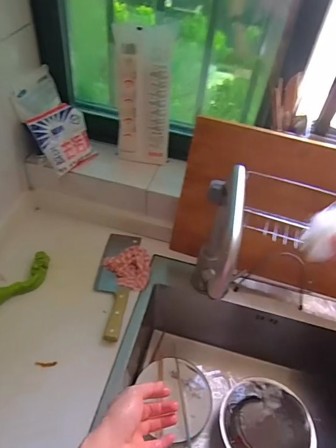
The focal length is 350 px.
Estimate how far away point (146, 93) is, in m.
0.740
